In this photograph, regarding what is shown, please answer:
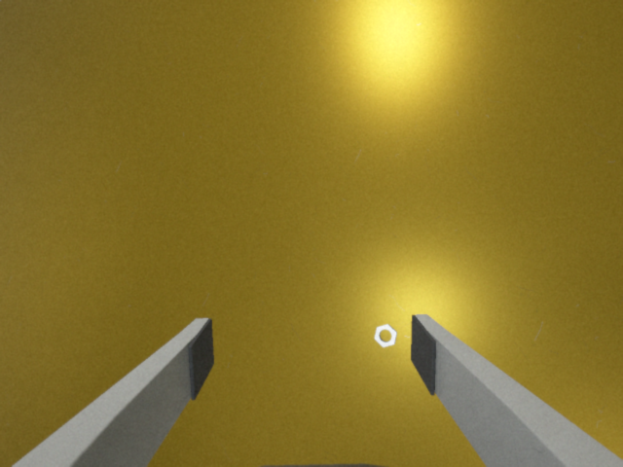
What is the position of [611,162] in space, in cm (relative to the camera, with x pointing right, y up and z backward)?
(23.0, 5.4, -27.9)

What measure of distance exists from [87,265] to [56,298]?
0.056 metres

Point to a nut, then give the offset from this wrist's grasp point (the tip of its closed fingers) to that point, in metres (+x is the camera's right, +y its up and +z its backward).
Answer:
(379, 338), offset (0.055, -0.039, -0.136)

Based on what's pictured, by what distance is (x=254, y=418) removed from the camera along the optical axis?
328 millimetres

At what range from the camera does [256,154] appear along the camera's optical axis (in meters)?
0.381

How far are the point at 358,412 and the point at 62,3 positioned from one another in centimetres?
67.9

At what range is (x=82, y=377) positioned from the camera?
0.397 m

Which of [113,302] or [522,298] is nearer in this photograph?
[522,298]

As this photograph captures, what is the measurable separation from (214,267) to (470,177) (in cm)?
25.6

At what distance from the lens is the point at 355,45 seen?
369mm

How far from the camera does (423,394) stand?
11.38 inches

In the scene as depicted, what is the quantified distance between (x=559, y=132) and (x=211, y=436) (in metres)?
0.402

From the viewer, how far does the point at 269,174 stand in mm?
372

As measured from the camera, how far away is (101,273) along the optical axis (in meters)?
0.416

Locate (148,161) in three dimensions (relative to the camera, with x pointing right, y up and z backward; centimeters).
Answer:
(-19.1, 8.5, -42.7)

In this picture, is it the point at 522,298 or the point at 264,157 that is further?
the point at 264,157

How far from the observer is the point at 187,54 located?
439 millimetres

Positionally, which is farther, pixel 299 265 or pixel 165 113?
pixel 165 113
